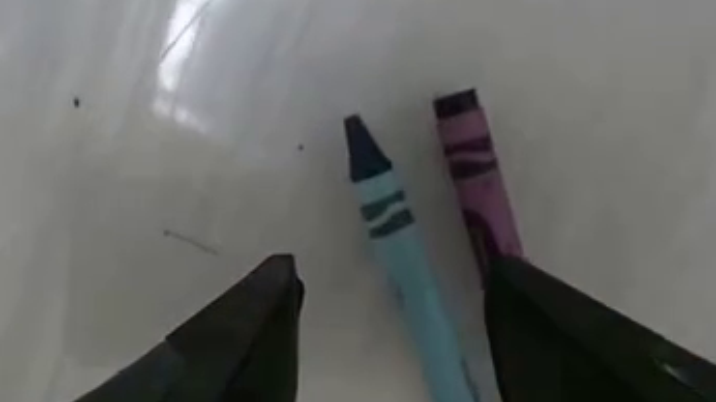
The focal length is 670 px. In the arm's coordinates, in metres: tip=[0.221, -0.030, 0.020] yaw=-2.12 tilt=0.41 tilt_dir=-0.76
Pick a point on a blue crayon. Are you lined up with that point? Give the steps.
Blue crayon: pixel (427, 313)
Spot straight below the gripper: (386, 284)
Gap right in the picture ≈ 0.007 m
Gap up in the picture ≈ -0.005 m
Picture right, in the arm's axes = (cos(yaw), sin(yaw)) = (cos(-2.12), sin(-2.12)) = (-0.522, -0.853)
Picture up, in the arm's axes = (-sin(yaw), cos(yaw)) = (0.853, -0.522)
Move = gap right × picture right + gap up × picture up = 0.007 × (-0.522, -0.853) + (-0.005) × (0.853, -0.522) = (-0.008, -0.003) m
Target = tip + move = (0.221, -0.030) + (-0.008, -0.003) = (0.213, -0.033) m
Length of the move = √((-0.008)² + (-0.003)²) = 0.009 m
Lined up (within 0.02 m)? 0.009 < 0.02, so yes
